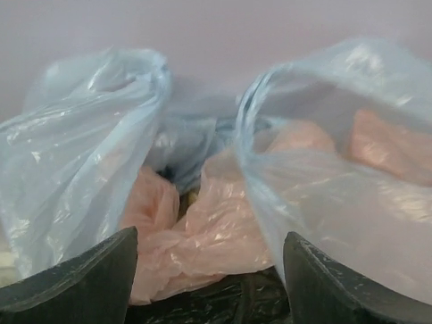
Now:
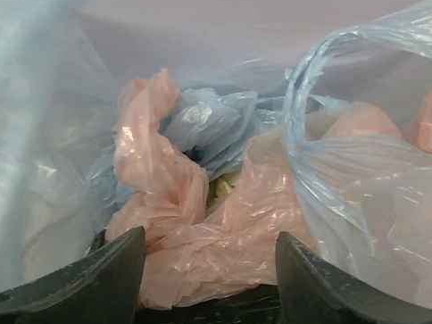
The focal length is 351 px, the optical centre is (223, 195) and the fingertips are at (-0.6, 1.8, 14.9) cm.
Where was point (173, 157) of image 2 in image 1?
[145, 176]
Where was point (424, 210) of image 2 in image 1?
[346, 207]
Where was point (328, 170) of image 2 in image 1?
[272, 177]
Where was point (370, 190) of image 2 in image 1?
[306, 192]
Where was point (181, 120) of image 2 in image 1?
[154, 145]
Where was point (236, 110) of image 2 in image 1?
[200, 133]
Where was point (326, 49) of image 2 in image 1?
[268, 79]
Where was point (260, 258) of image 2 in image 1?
[215, 254]
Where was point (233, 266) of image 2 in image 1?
[193, 262]
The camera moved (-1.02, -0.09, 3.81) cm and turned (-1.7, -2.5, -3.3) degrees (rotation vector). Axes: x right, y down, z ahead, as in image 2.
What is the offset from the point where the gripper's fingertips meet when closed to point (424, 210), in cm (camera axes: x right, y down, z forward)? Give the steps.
Same point in image 1: (346, 207)
Lens distortion: small
With the camera's turn undone = (346, 207) rotated by (1.7, 2.5, 3.3) degrees = (363, 204)
Parallax in x = 363 − 424 = -61 px
Pixels from centre = 363 − 223 = 140 px
Depth = (focal length × move right − pixels from centre × move ahead) / parallax = (351 × (-1.02) − 140 × 3.81) / (-61) = (-358.02 − 533.4) / (-61) = -891.42 / (-61) = 14.6 cm
Right of the camera = (x − centre x) × depth / focal length = (424 − 223) × 14.6 / 351 = 8.4 cm
Down from the camera = (y − centre y) × depth / focal length = (210 − 195) × 14.6 / 351 = 0.6 cm
From the fingertips = (right, down, depth) − fingertips = (8.4, 0.6, 14.6) − (-0.6, 1.8, 14.9) = (9.0, -1.2, -0.3) cm
Between the fingers? no
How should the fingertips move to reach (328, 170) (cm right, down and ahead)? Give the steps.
Same point in image 1: (272, 177)
Lens distortion: small
With the camera's turn undone = (272, 177) rotated by (1.7, 2.5, 3.3) degrees = (289, 170)
Parallax in x = 289 − 328 = -39 px
Pixels from centre = 289 − 223 = 66 px
Depth = (focal length × move right − pixels from centre × move ahead) / parallax = (351 × (-1.02) − 66 × 3.81) / (-39) = (-358.02 − 251.46) / (-39) = -609.48 / (-39) = 15.6 cm
Right of the camera = (x − centre x) × depth / focal length = (328 − 223) × 15.6 / 351 = 4.7 cm
Down from the camera = (y − centre y) × depth / focal length = (170 − 195) × 15.6 / 351 = -1.1 cm
From the fingertips = (right, down, depth) − fingertips = (4.7, -1.1, 15.6) − (-0.6, 1.8, 14.9) = (5.3, -2.9, 0.7) cm
Between the fingers? no
